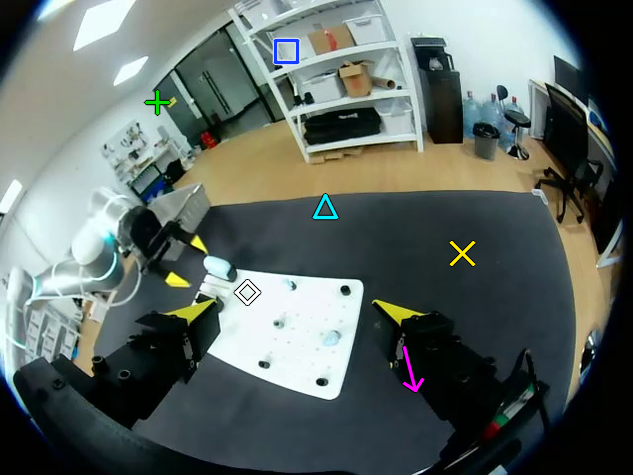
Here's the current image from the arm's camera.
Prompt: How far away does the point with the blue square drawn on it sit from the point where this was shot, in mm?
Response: 1420 mm

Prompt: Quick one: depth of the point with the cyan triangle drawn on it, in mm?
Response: 402 mm

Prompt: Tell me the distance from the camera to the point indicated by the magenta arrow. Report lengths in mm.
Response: 153 mm

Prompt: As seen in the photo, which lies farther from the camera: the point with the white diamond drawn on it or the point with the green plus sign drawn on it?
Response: the point with the green plus sign drawn on it

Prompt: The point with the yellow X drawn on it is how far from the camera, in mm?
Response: 231 mm

